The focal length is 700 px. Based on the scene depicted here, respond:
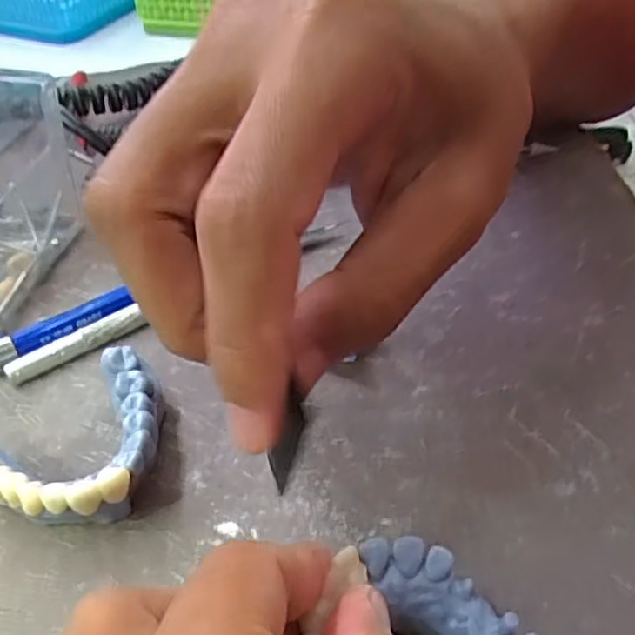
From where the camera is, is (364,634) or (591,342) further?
(591,342)

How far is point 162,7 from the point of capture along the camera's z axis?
0.446 m

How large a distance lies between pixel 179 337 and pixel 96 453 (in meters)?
0.085

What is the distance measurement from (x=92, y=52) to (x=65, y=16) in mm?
25

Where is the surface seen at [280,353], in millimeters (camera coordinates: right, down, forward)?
(-7, 7, 131)

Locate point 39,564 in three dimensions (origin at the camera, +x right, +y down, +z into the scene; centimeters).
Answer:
(-7.7, 6.9, 18.1)

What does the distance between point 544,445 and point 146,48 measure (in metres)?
0.381

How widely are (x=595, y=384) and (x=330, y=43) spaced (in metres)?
0.140

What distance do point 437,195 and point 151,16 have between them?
356 mm

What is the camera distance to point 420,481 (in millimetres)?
198

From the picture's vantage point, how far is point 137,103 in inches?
14.79

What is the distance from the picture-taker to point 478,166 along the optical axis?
16.7 cm

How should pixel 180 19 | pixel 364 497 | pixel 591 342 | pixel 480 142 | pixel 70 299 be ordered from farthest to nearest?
pixel 180 19
pixel 70 299
pixel 591 342
pixel 364 497
pixel 480 142

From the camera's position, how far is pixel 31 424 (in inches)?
8.62

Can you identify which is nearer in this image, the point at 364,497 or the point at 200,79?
the point at 200,79

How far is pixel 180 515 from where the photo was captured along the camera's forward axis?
7.54 inches

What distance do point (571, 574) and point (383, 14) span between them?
0.444ft

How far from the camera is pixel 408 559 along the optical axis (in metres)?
0.157

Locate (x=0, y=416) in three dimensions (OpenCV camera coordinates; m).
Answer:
(-0.106, 0.033, 0.222)

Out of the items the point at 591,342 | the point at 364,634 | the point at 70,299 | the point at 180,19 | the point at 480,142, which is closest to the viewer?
the point at 364,634

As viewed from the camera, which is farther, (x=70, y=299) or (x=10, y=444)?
(x=70, y=299)

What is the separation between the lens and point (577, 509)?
189mm

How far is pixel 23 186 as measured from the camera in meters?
0.343
